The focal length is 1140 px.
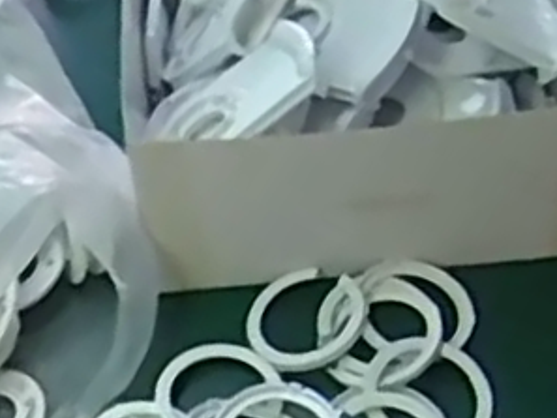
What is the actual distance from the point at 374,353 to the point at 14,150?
0.168 meters

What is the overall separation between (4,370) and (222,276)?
10.1 cm

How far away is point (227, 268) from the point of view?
50.0 cm

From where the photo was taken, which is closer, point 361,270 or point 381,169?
point 381,169

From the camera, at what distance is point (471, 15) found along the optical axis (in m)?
0.493

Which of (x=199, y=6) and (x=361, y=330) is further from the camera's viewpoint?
(x=199, y=6)

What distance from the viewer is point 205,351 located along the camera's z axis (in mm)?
472

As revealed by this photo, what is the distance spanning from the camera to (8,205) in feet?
1.371

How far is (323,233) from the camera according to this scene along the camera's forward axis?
48.8cm

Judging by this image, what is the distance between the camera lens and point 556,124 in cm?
44.9

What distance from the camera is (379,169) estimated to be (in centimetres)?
45.8

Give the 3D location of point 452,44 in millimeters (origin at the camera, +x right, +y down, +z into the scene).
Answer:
(79, -75, 515)

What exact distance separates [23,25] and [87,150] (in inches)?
4.57

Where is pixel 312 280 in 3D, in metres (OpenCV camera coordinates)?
(0.015, 0.031, 0.505)

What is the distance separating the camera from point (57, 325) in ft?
1.631

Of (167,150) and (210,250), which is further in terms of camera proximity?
(210,250)

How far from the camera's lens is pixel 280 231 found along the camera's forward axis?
48.4cm

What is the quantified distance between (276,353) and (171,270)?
0.204 ft

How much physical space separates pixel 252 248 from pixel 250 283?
0.079 ft

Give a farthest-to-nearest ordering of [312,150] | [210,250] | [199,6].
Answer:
[199,6] > [210,250] > [312,150]

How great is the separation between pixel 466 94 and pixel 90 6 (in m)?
0.262

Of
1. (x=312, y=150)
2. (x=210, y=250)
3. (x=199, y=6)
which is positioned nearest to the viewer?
(x=312, y=150)

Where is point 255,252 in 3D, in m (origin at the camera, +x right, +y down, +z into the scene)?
(-0.010, 0.019, 0.494)
